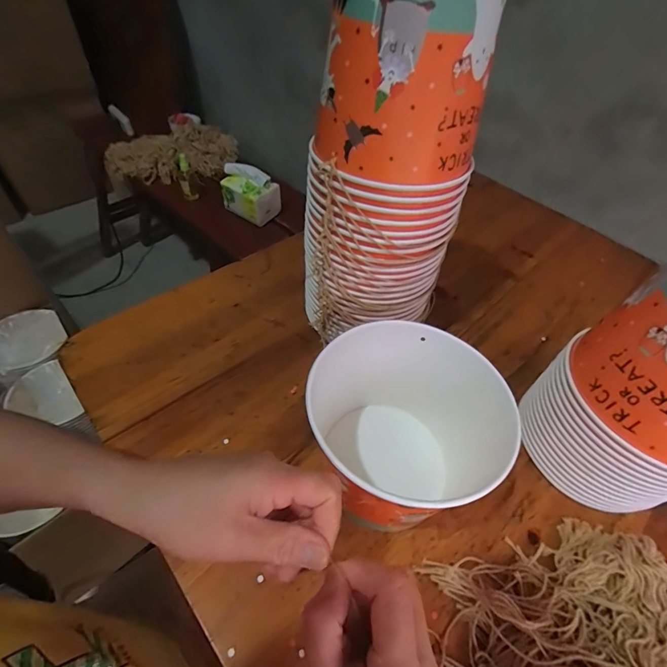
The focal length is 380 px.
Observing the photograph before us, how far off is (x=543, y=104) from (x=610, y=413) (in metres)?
0.662

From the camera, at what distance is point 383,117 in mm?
298

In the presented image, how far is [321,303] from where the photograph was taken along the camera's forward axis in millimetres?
453

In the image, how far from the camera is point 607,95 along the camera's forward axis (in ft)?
2.123

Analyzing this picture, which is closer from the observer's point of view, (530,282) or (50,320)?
(530,282)

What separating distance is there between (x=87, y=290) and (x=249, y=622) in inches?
58.38

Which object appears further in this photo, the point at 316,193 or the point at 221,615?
the point at 316,193

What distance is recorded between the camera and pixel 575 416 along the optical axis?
35.6 cm

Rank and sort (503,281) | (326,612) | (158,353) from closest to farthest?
(326,612), (158,353), (503,281)

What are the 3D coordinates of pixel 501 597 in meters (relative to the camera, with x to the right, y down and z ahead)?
(0.136, 0.214, 0.306)

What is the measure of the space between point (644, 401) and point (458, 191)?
235 millimetres

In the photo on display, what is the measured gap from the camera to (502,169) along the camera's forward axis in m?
0.819

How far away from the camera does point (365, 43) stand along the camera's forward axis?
10.89 inches

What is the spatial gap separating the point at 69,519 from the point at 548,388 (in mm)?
687

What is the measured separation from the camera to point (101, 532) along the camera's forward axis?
58.9cm

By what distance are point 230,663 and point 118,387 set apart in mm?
296

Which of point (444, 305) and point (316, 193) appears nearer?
point (316, 193)

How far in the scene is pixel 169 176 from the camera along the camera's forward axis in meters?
1.118

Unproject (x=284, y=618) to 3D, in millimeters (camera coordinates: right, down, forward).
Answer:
(-40, 234, 310)

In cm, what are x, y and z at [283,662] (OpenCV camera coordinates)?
(-3.9, 25.4, 29.2)

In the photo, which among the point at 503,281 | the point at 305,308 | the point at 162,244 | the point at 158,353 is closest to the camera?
the point at 158,353

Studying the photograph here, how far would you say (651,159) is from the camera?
2.095 feet

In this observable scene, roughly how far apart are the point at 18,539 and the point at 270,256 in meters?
0.552
